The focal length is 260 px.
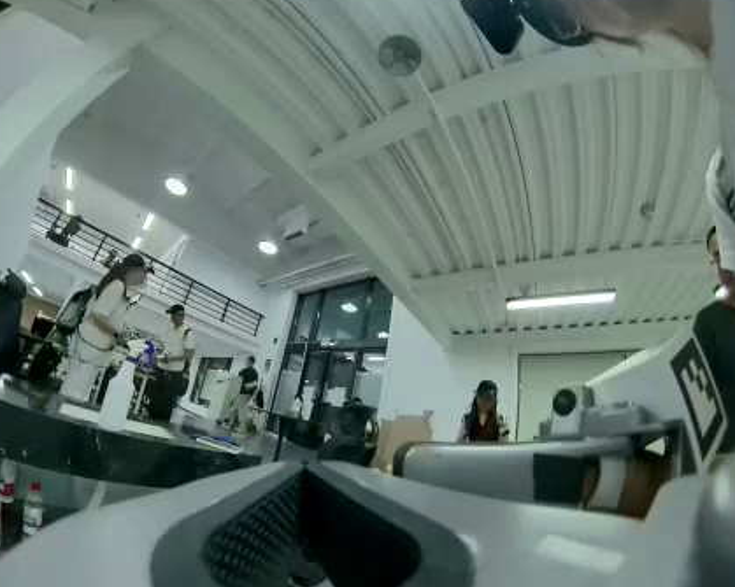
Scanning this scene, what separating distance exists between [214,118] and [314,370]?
5832mm

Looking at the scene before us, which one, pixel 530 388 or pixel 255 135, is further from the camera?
pixel 530 388

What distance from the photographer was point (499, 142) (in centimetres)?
166.1

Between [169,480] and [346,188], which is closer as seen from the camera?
[169,480]

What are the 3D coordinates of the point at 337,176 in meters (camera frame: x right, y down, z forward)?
(-0.208, -0.927, 2.037)

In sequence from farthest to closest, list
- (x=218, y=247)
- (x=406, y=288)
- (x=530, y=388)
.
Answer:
(x=218, y=247)
(x=530, y=388)
(x=406, y=288)

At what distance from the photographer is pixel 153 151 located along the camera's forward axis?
168.28 inches

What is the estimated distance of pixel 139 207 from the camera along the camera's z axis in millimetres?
5653

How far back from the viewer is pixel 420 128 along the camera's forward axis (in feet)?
5.001

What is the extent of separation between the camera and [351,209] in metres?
2.219

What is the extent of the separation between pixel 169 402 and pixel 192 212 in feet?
18.414

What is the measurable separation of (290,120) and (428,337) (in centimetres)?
412.2

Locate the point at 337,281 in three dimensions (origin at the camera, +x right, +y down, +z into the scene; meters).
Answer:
(-0.759, -0.328, 6.876)

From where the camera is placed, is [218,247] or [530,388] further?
[218,247]

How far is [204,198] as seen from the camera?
558.6cm

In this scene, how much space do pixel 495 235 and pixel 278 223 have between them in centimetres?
521.1

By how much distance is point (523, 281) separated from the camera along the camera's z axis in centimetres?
275.1

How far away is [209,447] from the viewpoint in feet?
2.229

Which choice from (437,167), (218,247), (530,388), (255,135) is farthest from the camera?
(218,247)

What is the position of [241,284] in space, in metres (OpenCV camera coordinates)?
(-3.649, -0.338, 7.178)

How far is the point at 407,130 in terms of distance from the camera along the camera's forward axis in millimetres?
1545

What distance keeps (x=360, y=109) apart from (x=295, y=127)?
46.4cm

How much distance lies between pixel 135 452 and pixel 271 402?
6.605 meters
